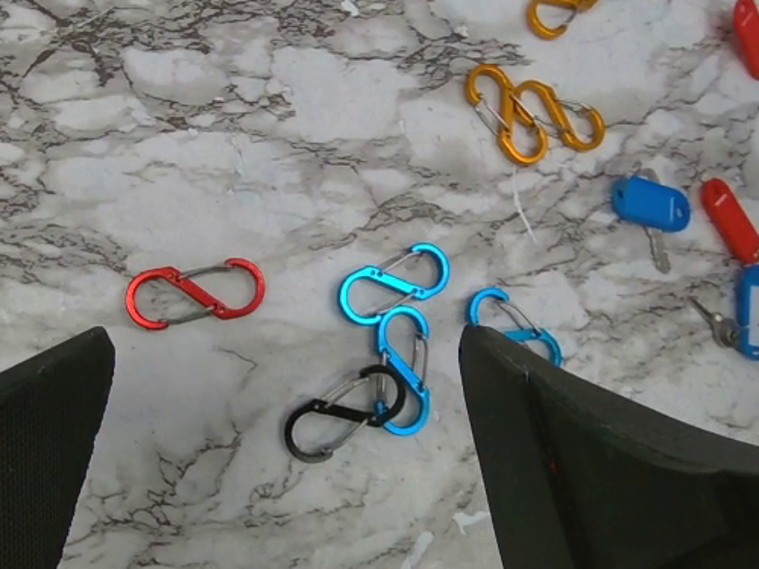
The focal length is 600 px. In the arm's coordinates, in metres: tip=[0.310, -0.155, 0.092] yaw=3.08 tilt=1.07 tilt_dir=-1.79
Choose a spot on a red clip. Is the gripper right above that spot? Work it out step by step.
Red clip: pixel (169, 273)
Where the gripper would land: (235, 349)
Offset right in the picture ~ -0.026 m
Offset up in the picture ~ 0.027 m
Picture right, in the arm's axes = (cos(yaw), sin(yaw)) = (cos(3.08), sin(3.08)) = (-0.998, 0.062)
Picture up, in the arm's axes = (-sin(yaw), cos(yaw)) = (-0.062, -0.998)
Move = offset right * picture right + offset up * picture up = -0.026 * (-0.998, 0.062) + 0.027 * (-0.062, -0.998) = (0.024, -0.029) m
Target = tip + move = (0.310, -0.155) + (0.024, -0.029) = (0.334, -0.184) m
Length of the move = sqrt(0.024**2 + (-0.029)**2) = 0.038 m
Lined up (within 0.02 m)? 0.038 >= 0.02, so no
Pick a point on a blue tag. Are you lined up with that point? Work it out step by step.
Blue tag: pixel (648, 204)
Where the gripper would land: (235, 349)
Offset right in the picture ~ 0.197 m
Offset up in the picture ~ 0.070 m
Picture right, in the arm's axes = (cos(yaw), sin(yaw)) = (cos(3.08), sin(3.08)) = (-0.998, 0.062)
Picture up, in the arm's axes = (-sin(yaw), cos(yaw)) = (-0.062, -0.998)
Move = offset right * picture right + offset up * picture up = 0.197 * (-0.998, 0.062) + 0.070 * (-0.062, -0.998) = (-0.201, -0.058) m
Target = tip + move = (0.310, -0.155) + (-0.201, -0.058) = (0.109, -0.213) m
Length of the move = sqrt((-0.201)**2 + (-0.058)**2) = 0.209 m
Lined up (within 0.02 m)? 0.209 >= 0.02, so no
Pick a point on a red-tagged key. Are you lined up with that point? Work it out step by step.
Red-tagged key: pixel (720, 201)
Where the gripper would land: (235, 349)
Offset right in the picture ~ 0.245 m
Offset up in the picture ~ 0.076 m
Picture right, in the arm's axes = (cos(yaw), sin(yaw)) = (cos(3.08), sin(3.08)) = (-0.998, 0.062)
Picture up, in the arm's axes = (-sin(yaw), cos(yaw)) = (-0.062, -0.998)
Move = offset right * picture right + offset up * picture up = 0.245 * (-0.998, 0.062) + 0.076 * (-0.062, -0.998) = (-0.249, -0.061) m
Target = tip + move = (0.310, -0.155) + (-0.249, -0.061) = (0.061, -0.216) m
Length of the move = sqrt((-0.249)**2 + (-0.061)**2) = 0.256 m
Lined up (within 0.02 m)? 0.256 >= 0.02, so no
